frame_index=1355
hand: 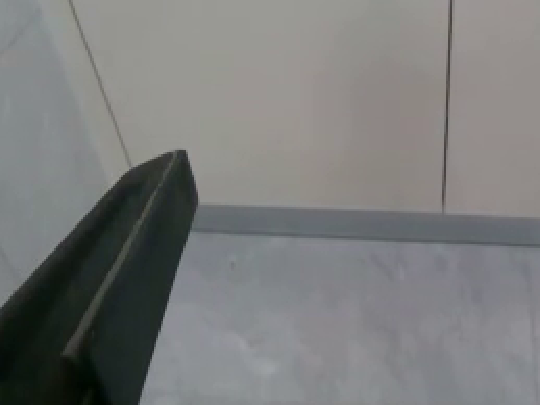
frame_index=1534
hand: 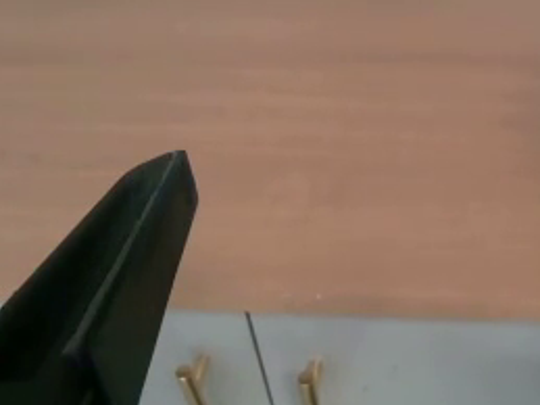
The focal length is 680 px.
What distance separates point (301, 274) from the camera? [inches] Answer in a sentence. It's about 15.0 inches away.
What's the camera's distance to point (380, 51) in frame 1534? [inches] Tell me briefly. 21.6 inches or so.
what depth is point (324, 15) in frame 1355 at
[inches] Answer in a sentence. It's about 27.3 inches away.
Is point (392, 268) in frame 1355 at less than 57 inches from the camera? yes
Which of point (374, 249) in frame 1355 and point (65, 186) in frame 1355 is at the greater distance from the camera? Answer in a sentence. Point (374, 249) in frame 1355 is deeper.
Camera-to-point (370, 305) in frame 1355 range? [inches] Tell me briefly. Approximately 35.7 inches.
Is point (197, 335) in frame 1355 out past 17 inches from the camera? yes
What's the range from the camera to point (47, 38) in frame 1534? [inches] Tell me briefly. Estimated at 24.1 inches.
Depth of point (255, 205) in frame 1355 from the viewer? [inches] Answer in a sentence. The camera is 35.8 inches from point (255, 205) in frame 1355.
